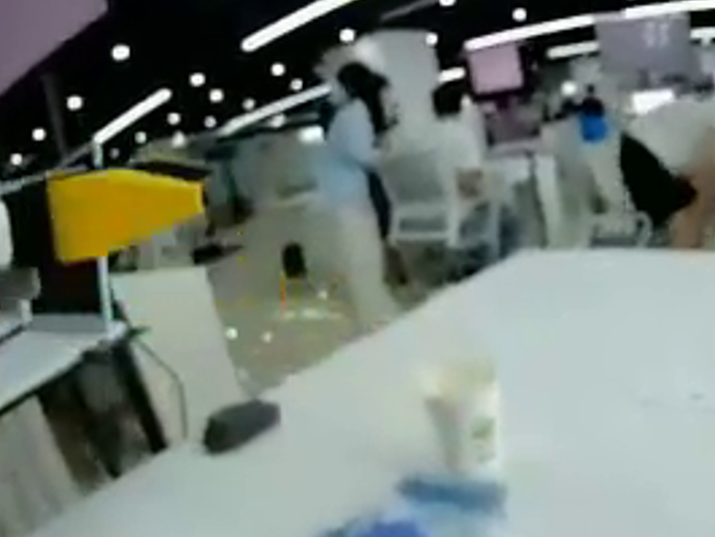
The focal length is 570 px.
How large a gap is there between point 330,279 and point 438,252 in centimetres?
156.2

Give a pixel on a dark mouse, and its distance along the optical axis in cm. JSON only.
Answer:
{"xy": [233, 425], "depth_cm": 61.1}

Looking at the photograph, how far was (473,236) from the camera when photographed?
312.0 centimetres

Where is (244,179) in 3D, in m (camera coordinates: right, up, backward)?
(-1.009, 0.819, -5.055)

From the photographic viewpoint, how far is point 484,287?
1.01 m

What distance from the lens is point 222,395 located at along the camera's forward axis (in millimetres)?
2122

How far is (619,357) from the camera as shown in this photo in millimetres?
603

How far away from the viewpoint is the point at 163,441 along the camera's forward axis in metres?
0.93

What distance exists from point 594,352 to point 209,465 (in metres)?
0.46

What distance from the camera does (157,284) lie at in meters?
2.04

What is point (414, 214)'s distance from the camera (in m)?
3.12

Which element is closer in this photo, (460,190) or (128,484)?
(128,484)

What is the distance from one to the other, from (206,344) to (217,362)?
3.39 inches

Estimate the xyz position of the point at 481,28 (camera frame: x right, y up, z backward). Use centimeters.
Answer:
(119.5, 245.6, -532.3)

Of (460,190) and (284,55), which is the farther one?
(284,55)

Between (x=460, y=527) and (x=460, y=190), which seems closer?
(x=460, y=527)

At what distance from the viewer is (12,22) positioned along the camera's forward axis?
0.61 metres

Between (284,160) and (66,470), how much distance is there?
3769 millimetres
